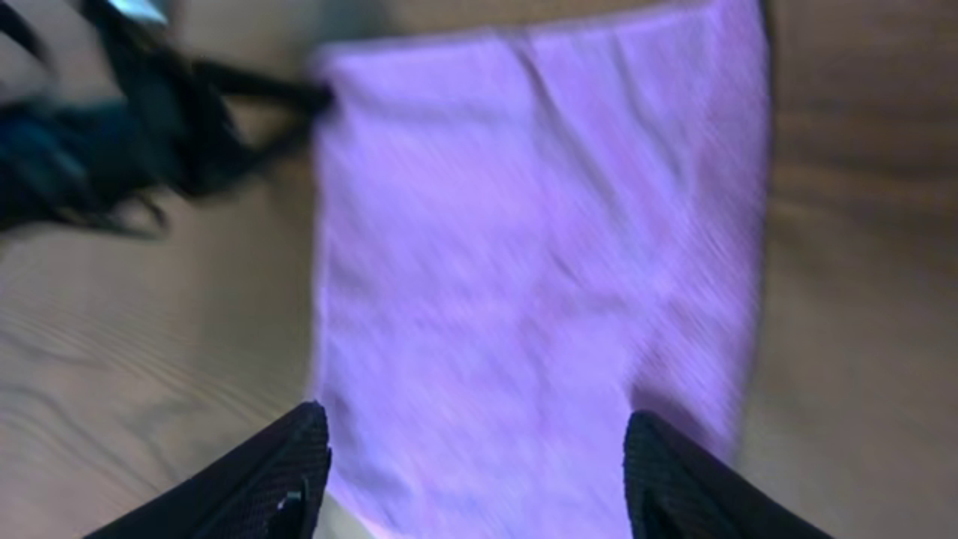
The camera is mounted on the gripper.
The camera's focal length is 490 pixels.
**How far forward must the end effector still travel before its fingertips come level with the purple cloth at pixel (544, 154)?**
About 209 millimetres

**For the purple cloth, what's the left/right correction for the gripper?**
38 millimetres to the right

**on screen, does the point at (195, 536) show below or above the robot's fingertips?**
Below

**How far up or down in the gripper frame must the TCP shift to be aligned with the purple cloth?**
14 millimetres up

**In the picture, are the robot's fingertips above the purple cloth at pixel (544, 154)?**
No

